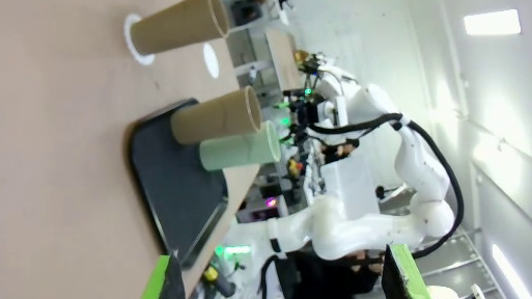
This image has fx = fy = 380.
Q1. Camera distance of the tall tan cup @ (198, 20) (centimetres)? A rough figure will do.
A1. 59 centimetres

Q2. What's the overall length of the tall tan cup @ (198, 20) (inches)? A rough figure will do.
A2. 7 inches

